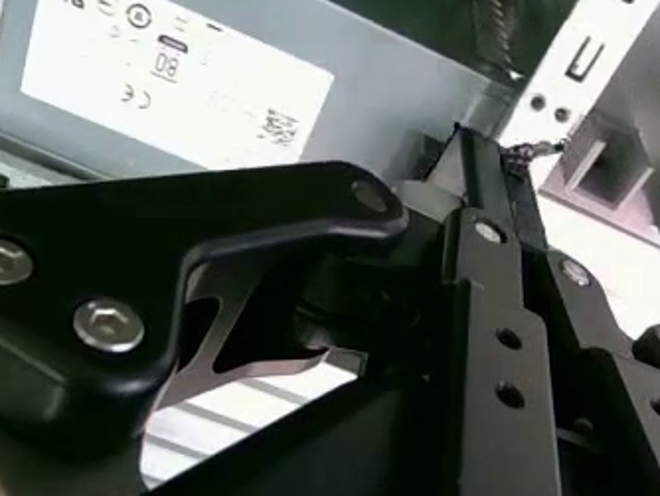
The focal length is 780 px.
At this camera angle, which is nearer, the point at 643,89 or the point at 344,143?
the point at 344,143

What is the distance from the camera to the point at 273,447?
76 millimetres

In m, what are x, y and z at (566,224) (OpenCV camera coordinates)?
(0.126, -0.013, 0.405)

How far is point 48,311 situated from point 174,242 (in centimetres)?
1.8

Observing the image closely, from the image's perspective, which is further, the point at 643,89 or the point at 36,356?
the point at 643,89

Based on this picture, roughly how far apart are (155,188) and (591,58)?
12.5cm

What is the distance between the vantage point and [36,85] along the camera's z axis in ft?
0.734

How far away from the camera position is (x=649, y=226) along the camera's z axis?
1.296 feet

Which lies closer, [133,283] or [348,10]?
[133,283]

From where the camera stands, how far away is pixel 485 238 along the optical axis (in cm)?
11.7

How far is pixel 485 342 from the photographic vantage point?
0.293 feet

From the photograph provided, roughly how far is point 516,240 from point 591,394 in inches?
1.28

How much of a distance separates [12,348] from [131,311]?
0.011 m

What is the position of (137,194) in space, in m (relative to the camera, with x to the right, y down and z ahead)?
(-0.023, -0.006, 0.096)

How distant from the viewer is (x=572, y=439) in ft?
0.300

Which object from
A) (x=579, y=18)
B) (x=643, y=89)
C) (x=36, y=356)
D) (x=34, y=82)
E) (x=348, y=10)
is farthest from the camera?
(x=643, y=89)

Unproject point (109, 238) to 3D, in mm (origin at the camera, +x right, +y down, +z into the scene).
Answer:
(-23, -1, 87)

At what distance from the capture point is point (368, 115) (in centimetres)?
21.5

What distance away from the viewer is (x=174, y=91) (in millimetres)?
219

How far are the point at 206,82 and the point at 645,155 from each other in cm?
21.3

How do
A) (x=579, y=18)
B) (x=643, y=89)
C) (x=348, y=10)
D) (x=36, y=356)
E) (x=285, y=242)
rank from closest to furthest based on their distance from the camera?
(x=36, y=356) → (x=285, y=242) → (x=579, y=18) → (x=348, y=10) → (x=643, y=89)

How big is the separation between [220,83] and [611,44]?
0.103 m

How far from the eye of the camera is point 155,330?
78mm
